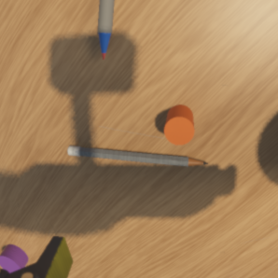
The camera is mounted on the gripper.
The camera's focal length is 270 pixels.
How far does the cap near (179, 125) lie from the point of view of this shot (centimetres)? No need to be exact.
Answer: 15cm
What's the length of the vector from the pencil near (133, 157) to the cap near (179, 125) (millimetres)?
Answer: 48mm
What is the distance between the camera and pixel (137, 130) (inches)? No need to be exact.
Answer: 7in
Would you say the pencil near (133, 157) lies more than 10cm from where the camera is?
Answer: yes
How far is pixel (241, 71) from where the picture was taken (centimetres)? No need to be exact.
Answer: 16cm
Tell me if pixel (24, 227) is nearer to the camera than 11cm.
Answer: no
